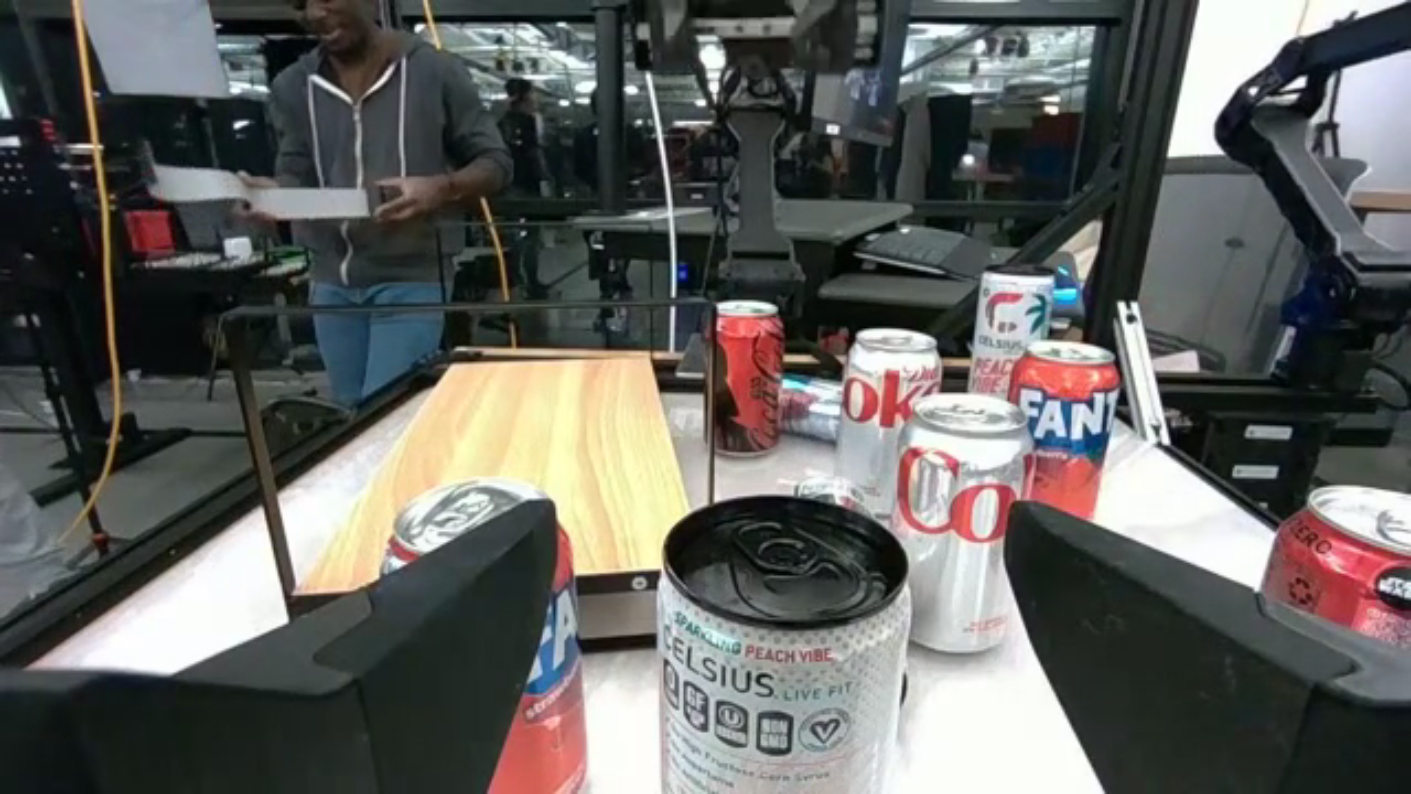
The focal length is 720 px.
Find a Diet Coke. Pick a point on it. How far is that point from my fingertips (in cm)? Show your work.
Where the fingertips would meet: at (777, 530), depth ≈ 11.0 cm
Diet Coke: at (962, 470), depth ≈ 32.1 cm
Forward = object depth − fingertip depth = 32.1 − 11.0 = 21.1 cm
Right of the fingertips ≈ 10.3 cm
Down from the fingertips ≈ 1.0 cm
Distance = √(forward² + right² + down²) = √(21.1² + 10.3² + 1.0²) = 23.5 cm
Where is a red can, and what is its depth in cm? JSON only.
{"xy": [1339, 561], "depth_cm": 24.1}
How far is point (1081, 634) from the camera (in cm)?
8.7
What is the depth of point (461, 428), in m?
0.536
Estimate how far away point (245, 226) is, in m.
2.328
